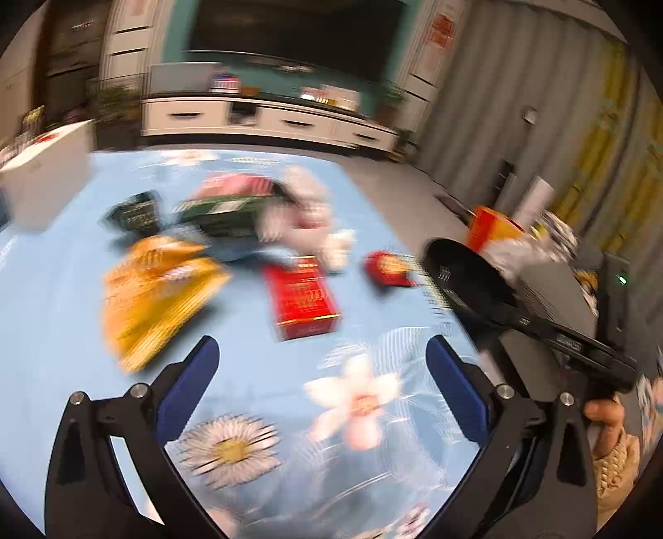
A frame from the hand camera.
Question: Looking at this photo, would you say the yellow bag at (153, 290) is nearer to the camera than the red box at (302, 298)? Return JSON.
Answer: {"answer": true}

Question: distance camera the red wrapper at (387, 270)
Report lengths in centimeters. Return JSON.
Answer: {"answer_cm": 30.0}

Question: distance camera point (299, 102)
Report lengths in centimeters. Return JSON.
Answer: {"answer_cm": 165.4}

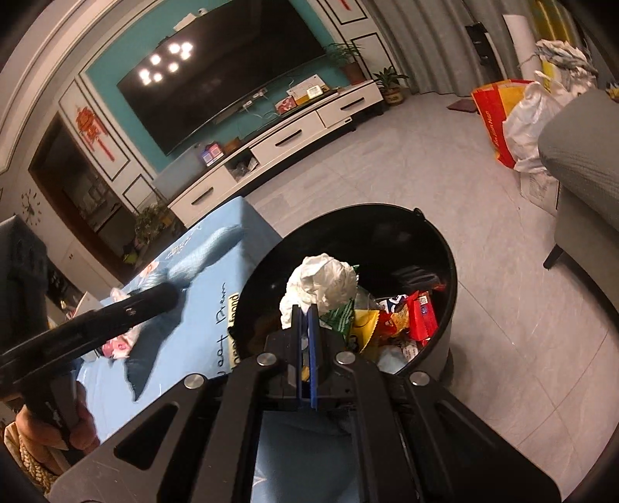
Question: Looking at this photo, would you say the round black trash bin at (445, 247) is nearer to the camera than the crumpled white tissue at (321, 282)? Return JSON.
Answer: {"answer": false}

Question: distance camera point (282, 212)
Report lengths in centimeters. Return JSON.
Answer: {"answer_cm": 138.4}

Question: distance camera point (238, 74)
Report lengths in centimeters. Return JSON.
Answer: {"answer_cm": 152.6}

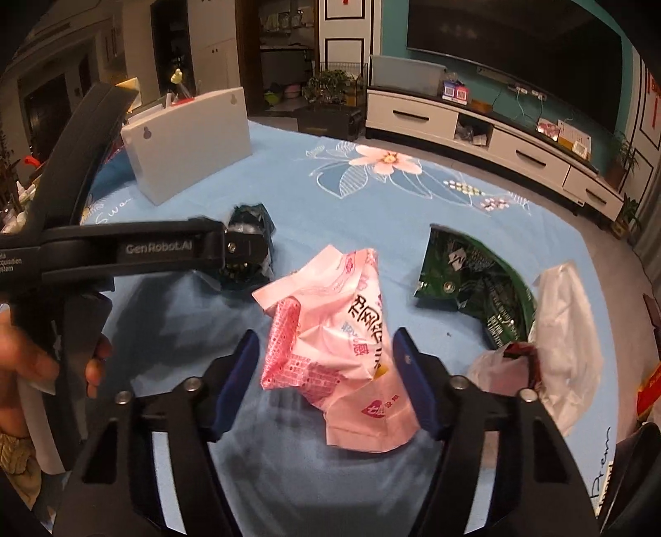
Question: Looking at this photo, would you say the white TV cabinet at (496, 145) is nearer to the camera than the flat green packet at (467, 281)? Return JSON.
Answer: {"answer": false}

Question: distance camera point (473, 121)
Report lengths in centimeters. Return JSON.
Answer: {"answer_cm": 121.4}

Question: distance camera point (304, 366)
Report lengths in centimeters. Return JSON.
Answer: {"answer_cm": 8.7}

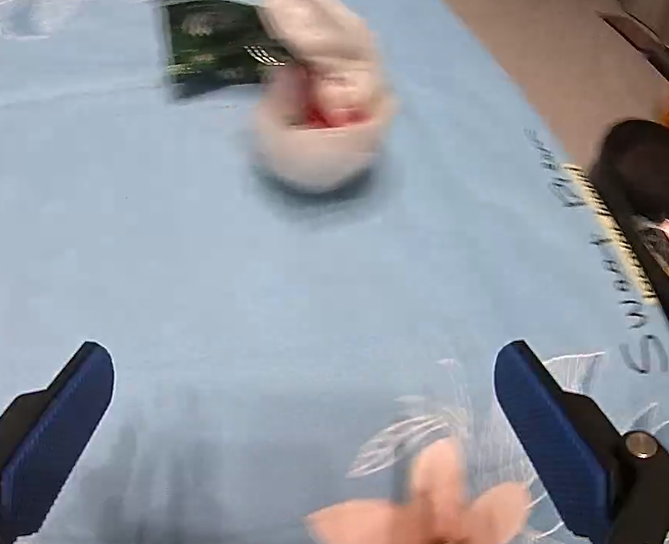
Question: Looking at this photo, would you say the blue flowered cloth at (15, 219) is nearer to the camera than the dark green packet at (210, 49)? Return JSON.
Answer: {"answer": true}

Question: distance camera point (554, 277)
Report lengths in centimeters. Return JSON.
Answer: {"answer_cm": 23.5}

Question: distance camera point (336, 529)
Report lengths in centimeters. Return JSON.
Answer: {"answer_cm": 15.9}

